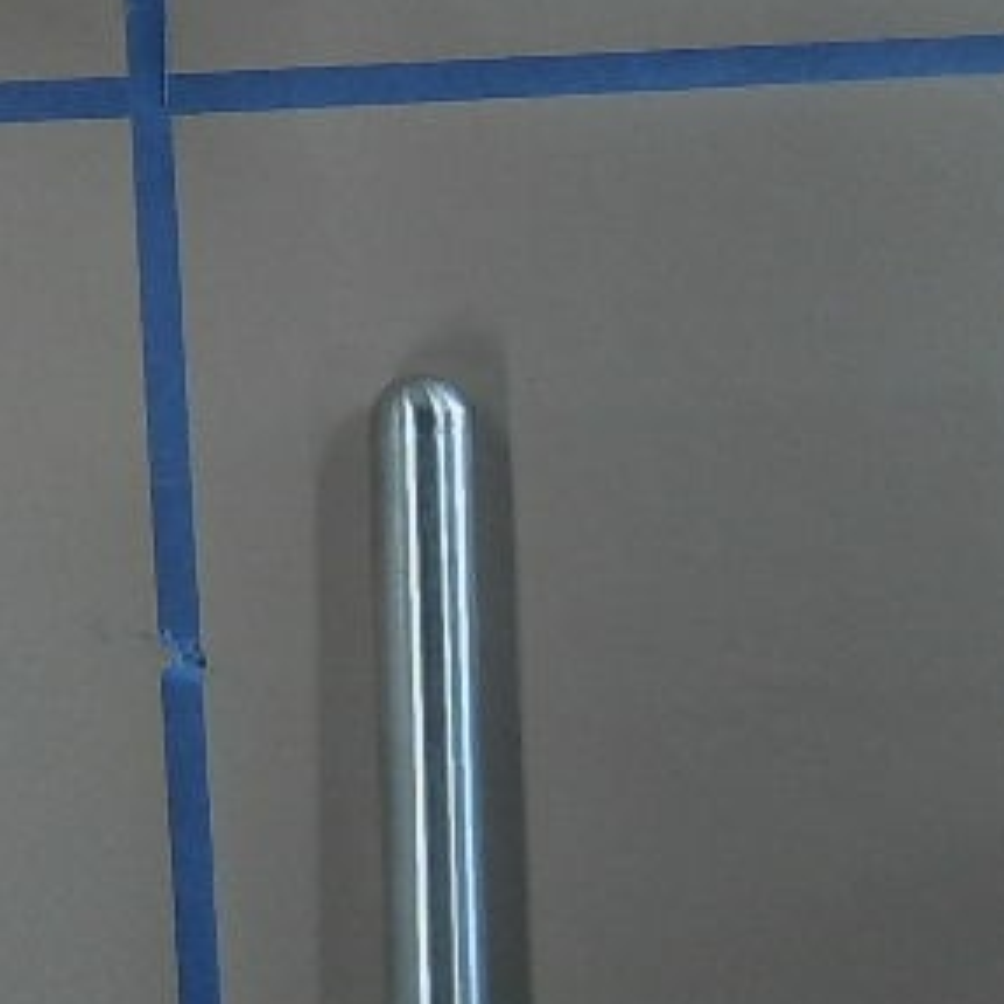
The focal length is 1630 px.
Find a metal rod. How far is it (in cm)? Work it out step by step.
Position in the image: (428, 589)
Edge pixels: (386, 758), (477, 756)
Size in pixels = sqrt((477 - 386)**2 + (758 - 756)**2) = 91 px
Real size ~ 2.1 cm
Distance = focal length * real size / size in pixels = 1630 * 2.1 / 91 = 37.6 cm
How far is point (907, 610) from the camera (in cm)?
39.9
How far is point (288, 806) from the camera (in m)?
0.39
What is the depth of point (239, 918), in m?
0.39
